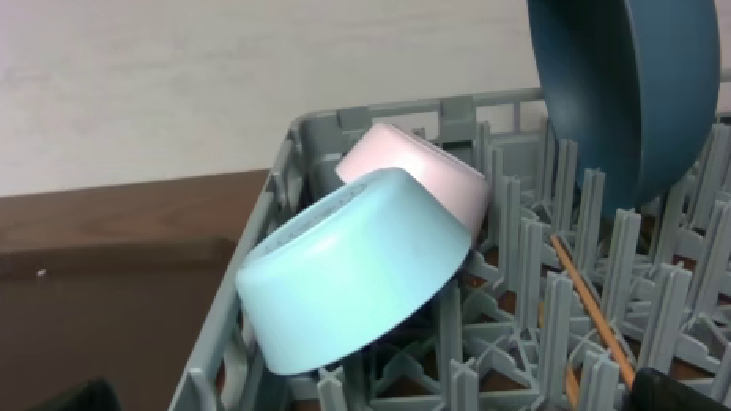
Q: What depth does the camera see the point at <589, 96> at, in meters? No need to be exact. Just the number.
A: 0.38
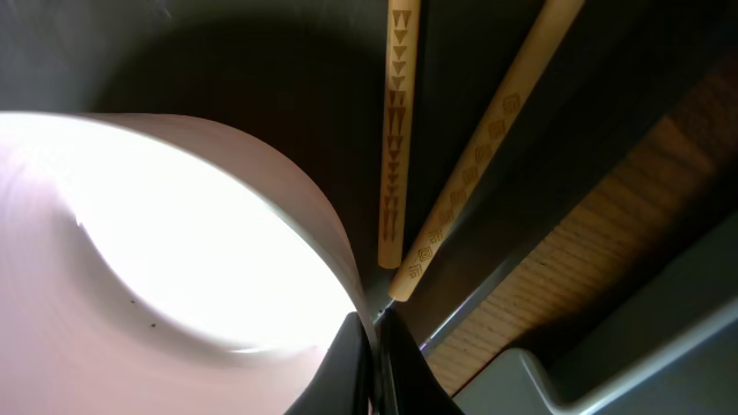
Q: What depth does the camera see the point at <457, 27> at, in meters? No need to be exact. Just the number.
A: 0.09
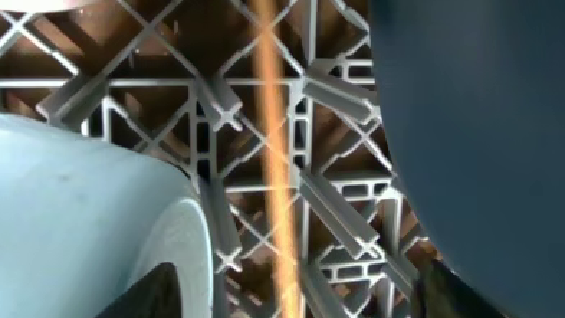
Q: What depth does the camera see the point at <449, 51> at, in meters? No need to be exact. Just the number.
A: 0.14
